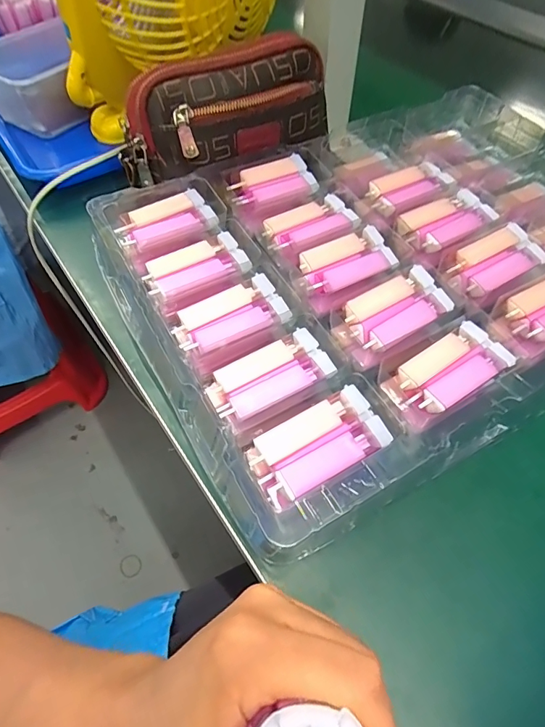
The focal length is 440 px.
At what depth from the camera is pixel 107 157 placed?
41.8cm

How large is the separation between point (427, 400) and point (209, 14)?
0.358m

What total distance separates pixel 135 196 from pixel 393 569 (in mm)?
314

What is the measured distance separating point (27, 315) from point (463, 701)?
2.847 ft

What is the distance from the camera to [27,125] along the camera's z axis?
52.2 cm

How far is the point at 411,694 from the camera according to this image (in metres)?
0.212

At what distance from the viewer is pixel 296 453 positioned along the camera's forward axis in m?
0.233

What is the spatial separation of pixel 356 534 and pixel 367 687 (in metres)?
0.109

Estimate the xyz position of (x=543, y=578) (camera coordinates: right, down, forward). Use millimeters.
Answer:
(147, 116, 238)

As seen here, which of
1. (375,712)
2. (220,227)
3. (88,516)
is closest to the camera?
(375,712)

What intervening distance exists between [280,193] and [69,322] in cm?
96.4

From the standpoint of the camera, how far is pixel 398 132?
42.6 centimetres

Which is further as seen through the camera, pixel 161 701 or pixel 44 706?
pixel 44 706

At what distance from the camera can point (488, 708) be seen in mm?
207

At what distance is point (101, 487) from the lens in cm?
105.1

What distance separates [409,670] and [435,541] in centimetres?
6.4

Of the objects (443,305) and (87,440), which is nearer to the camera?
(443,305)

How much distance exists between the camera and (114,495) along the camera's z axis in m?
1.039

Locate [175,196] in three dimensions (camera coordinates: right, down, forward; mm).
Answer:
(-77, -131, 348)

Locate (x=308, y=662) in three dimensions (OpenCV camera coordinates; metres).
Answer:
(0.011, 0.095, 0.140)

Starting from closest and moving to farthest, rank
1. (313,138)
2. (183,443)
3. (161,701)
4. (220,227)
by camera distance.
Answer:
1. (161,701)
2. (183,443)
3. (220,227)
4. (313,138)

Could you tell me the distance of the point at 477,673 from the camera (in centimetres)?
21.5
